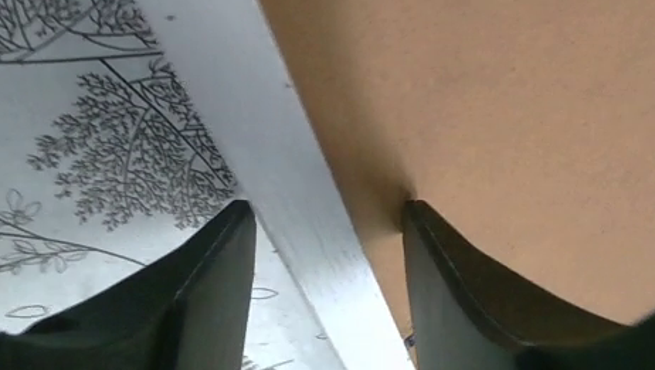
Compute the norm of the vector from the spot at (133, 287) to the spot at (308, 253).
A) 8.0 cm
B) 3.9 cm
A)
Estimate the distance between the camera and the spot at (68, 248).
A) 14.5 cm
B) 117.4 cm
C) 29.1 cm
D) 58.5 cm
A)
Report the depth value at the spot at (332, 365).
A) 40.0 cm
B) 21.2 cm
B)
